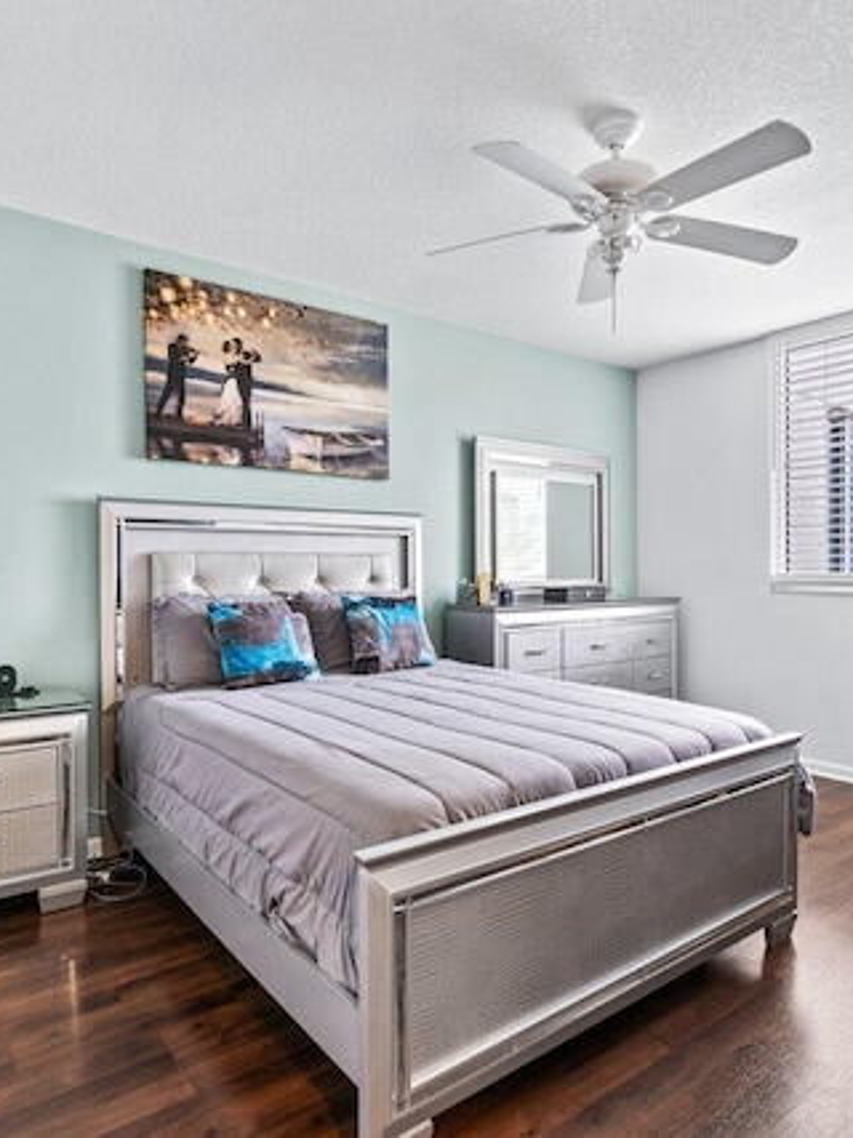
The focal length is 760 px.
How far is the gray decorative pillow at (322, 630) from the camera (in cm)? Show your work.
Edges: (314, 589), (331, 672)
True size ≈ 39.7 cm
Apparent size = sqrt((331 - 314)^2 + (672 - 589)^2) = 85 px
Depth = focal length * true size / apparent size = 760 * 39.7 / 85 = 355.0 cm
